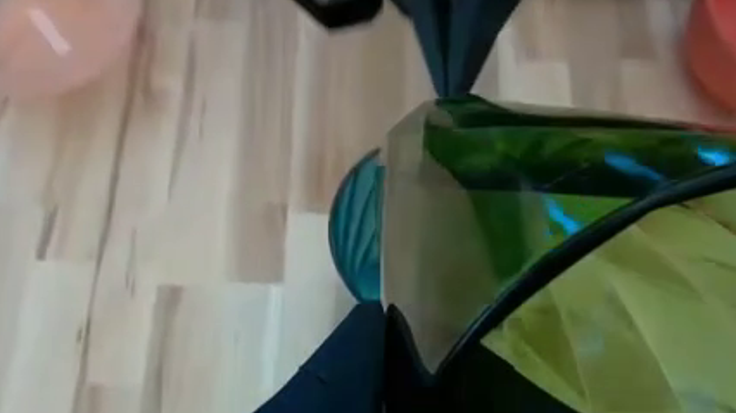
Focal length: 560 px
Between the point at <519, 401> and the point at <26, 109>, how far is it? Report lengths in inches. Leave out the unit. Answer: 18.8
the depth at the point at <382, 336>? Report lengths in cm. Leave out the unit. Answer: 8.7
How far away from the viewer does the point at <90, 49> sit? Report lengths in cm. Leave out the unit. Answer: 44.7
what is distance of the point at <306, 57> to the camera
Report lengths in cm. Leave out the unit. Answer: 46.4
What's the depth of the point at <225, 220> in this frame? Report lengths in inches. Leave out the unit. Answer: 16.1
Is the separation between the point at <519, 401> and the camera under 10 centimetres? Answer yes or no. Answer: Yes.
